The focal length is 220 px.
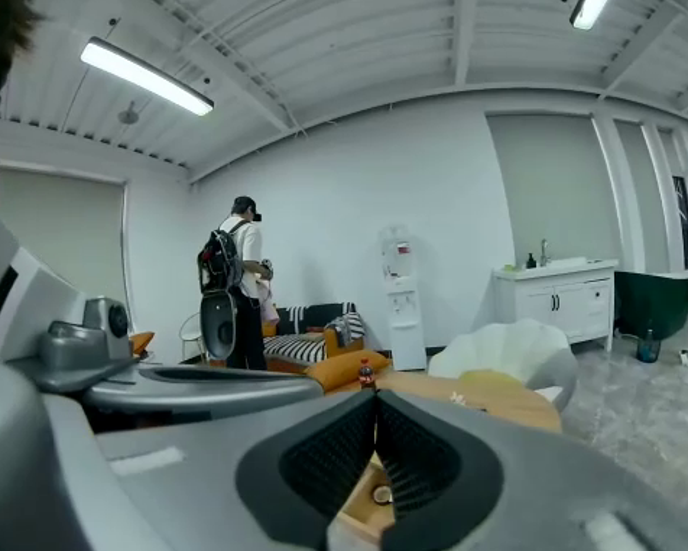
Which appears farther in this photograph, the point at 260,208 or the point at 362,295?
the point at 260,208

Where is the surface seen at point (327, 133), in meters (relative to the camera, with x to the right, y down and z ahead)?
(-0.224, -1.583, 2.242)

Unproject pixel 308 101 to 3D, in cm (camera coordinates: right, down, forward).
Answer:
(-43.6, -186.0, 203.7)

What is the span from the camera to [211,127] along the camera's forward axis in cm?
218.1

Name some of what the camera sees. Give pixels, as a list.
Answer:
- drawer (359, 508)

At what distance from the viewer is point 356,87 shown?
6.134 feet

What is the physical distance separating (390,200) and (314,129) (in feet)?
4.184

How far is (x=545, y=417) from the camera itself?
1.285 ft

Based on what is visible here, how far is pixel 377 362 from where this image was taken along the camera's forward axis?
3.100ft

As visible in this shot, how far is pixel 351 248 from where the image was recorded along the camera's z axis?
2206 millimetres

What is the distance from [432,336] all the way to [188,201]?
3.770 metres

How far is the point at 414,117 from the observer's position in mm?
1905

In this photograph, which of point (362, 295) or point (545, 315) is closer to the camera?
point (545, 315)

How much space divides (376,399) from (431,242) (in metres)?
2.028

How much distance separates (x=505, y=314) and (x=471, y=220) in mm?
906

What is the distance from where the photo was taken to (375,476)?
457mm

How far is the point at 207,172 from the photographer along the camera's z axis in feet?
9.236
